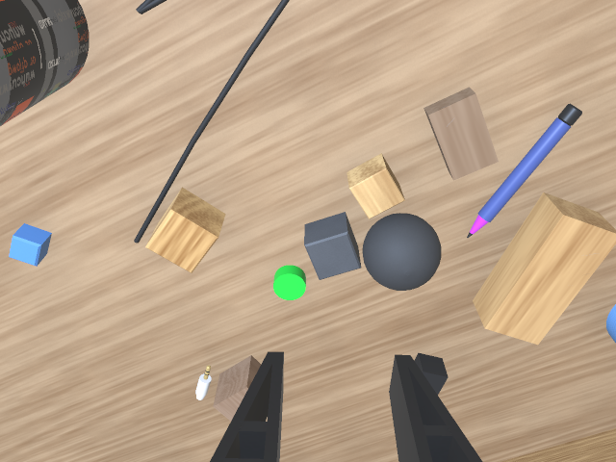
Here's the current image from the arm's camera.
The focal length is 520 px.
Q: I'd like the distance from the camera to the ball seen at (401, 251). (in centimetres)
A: Depth: 31.4 centimetres.
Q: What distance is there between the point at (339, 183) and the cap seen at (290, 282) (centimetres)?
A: My estimate is 7.9 centimetres.
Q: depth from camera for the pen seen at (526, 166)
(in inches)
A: Somewhere near 12.8 inches.
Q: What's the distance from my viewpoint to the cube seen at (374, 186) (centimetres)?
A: 31.6 centimetres.
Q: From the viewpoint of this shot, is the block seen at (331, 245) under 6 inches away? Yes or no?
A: No.
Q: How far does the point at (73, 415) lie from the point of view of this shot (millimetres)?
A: The camera is 454 millimetres from the point at (73, 415).
